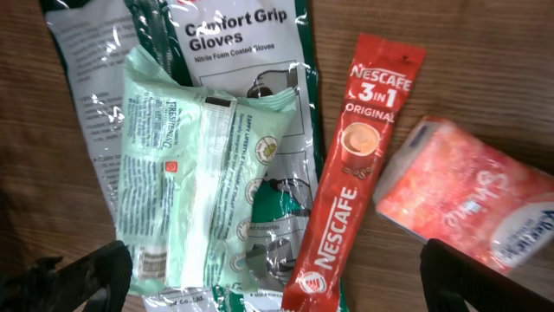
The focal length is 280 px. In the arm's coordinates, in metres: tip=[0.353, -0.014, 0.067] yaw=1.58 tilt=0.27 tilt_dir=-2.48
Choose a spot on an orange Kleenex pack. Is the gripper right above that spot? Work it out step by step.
Orange Kleenex pack: at (464, 196)
Spot straight below the gripper: (296, 188)
Error right in the image ≈ 0.080 m
Error up in the image ≈ 0.008 m (measured in the arm's xy plane; from this camera angle, the point appears below the landing spot)
Image right, in the arm's axes = (cos(yaw), sin(yaw)) = (cos(1.58), sin(1.58)) = (-0.009, 1.000)
Image up, in the arm's axes = (-sin(yaw), cos(yaw)) = (-1.000, -0.009)
Move = error right × image right + error up × image up = 0.080 × (-0.009, 1.000) + 0.008 × (-1.000, -0.009) = (-0.009, 0.080) m
Goal = tip + move = (0.353, -0.014) + (-0.009, 0.080) = (0.344, 0.066) m
Distance to move = √((-0.009)² + 0.080²) = 0.081 m
Lined up (within 0.02 m)? 0.081 ≥ 0.02, so no
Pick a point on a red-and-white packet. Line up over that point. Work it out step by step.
Red-and-white packet: at (387, 61)
Spot straight below the gripper: (296, 188)
Error right in the image ≈ 0.043 m
Error up in the image ≈ 0.069 m
Image right, in the arm's axes = (cos(yaw), sin(yaw)) = (cos(1.58), sin(1.58)) = (-0.009, 1.000)
Image up, in the arm's axes = (-sin(yaw), cos(yaw)) = (-1.000, -0.009)
Move = error right × image right + error up × image up = 0.043 × (-0.009, 1.000) + 0.069 × (-1.000, -0.009) = (-0.069, 0.042) m
Goal = tip + move = (0.353, -0.014) + (-0.069, 0.042) = (0.284, 0.028) m
Distance to move = √((-0.069)² + 0.042²) = 0.081 m
Lined up before the move (within 0.02 m)? 0.081 ≥ 0.02, so no
